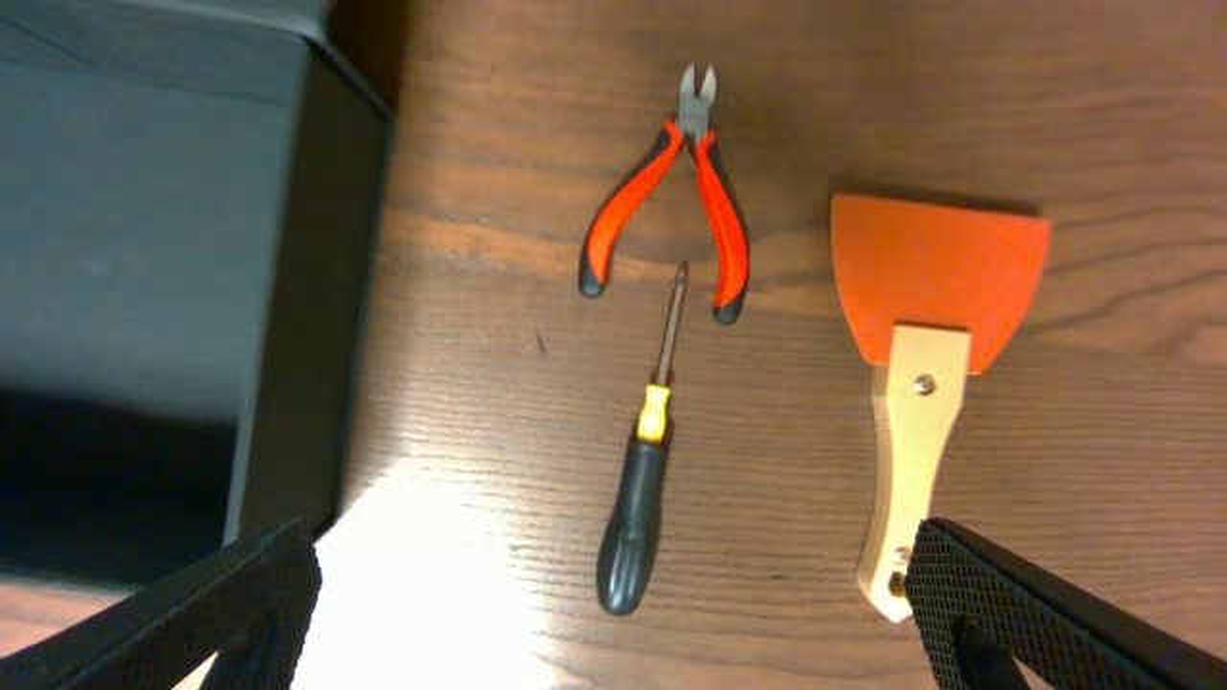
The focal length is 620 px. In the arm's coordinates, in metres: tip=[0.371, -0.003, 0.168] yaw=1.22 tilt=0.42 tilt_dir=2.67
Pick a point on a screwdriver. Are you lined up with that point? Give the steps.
Screwdriver: pixel (633, 533)
Going straight down, the gripper lands at: (588, 417)
Gap right in the image ≈ 0.018 m
Gap up in the image ≈ -0.048 m
Image right, in the arm's axes = (cos(yaw), sin(yaw)) = (cos(1.22), sin(1.22)) = (0.344, 0.939)
Image up, in the arm's axes = (-sin(yaw), cos(yaw)) = (-0.939, 0.344)
Move = gap right × image right + gap up × image up = 0.018 × (0.344, 0.939) + (-0.048) × (-0.939, 0.344) = (0.051, 0.000) m
Goal = tip + move = (0.371, -0.003) + (0.051, 0.000) = (0.422, -0.003) m
Length of the move = √(0.051² + 0.000²) = 0.051 m
Lined up (within 0.02 m)? 0.051 ≥ 0.02, so no
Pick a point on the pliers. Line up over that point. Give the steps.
Pliers: pixel (687, 131)
Going straight down, the gripper lands at: (588, 417)
Gap right in the image ≈ 0.041 m
Gap up in the image ≈ 0.124 m
Image right, in the arm's axes = (cos(yaw), sin(yaw)) = (cos(1.22), sin(1.22)) = (0.344, 0.939)
Image up, in the arm's axes = (-sin(yaw), cos(yaw)) = (-0.939, 0.344)
Move = gap right × image right + gap up × image up = 0.041 × (0.344, 0.939) + 0.124 × (-0.939, 0.344) = (-0.102, 0.081) m
Goal = tip + move = (0.371, -0.003) + (-0.102, 0.081) = (0.269, 0.078) m
Length of the move = √((-0.102)² + 0.081²) = 0.130 m
Lined up before moving (within 0.02 m)? 0.130 ≥ 0.02, so no
